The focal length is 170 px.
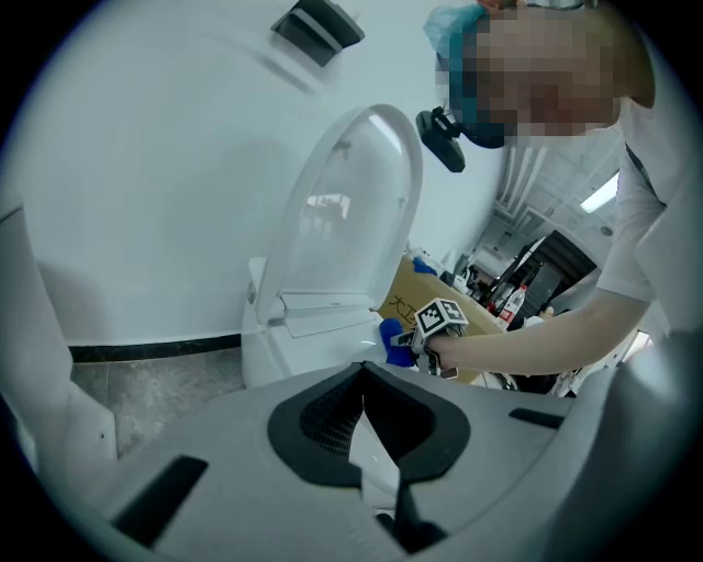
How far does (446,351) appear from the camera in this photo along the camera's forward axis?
29.4cm

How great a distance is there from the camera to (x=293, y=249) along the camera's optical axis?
30.9cm

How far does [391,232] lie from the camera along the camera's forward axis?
0.50 meters

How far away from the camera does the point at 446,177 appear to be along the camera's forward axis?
0.89 m

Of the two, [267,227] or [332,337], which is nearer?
[332,337]

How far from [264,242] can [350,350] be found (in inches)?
15.48

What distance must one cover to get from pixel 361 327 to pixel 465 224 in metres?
2.12

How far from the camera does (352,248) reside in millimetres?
424

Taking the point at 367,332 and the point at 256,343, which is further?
the point at 367,332

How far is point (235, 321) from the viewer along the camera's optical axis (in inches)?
21.40

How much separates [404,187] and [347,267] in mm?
295

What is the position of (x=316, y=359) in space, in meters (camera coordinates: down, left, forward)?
(0.145, 0.072, 0.296)

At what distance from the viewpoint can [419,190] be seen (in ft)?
1.47

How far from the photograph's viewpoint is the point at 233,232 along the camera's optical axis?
14.83 inches

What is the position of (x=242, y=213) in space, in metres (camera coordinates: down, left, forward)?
(-0.181, 0.291, 0.364)

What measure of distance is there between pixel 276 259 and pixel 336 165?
211 millimetres

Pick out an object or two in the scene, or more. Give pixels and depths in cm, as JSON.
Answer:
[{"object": "blue cloth", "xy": [392, 330], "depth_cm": 45.4}, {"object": "toilet", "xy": [328, 318], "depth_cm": 40.4}]

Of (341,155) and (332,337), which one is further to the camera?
(332,337)
